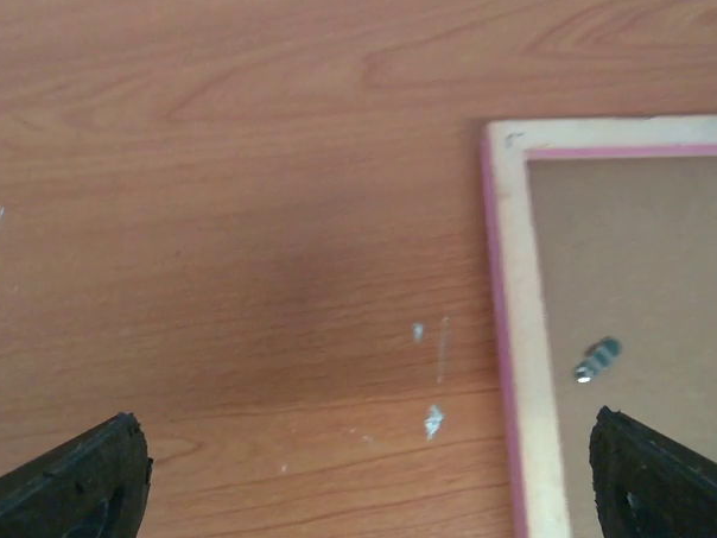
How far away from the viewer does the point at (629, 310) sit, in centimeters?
19.5 cm
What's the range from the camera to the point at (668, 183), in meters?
0.213 m
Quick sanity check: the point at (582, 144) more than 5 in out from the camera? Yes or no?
Yes
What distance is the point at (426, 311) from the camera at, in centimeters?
20.7 cm
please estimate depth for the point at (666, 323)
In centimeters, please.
19.3 cm
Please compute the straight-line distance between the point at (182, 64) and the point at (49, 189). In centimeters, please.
9.7 cm
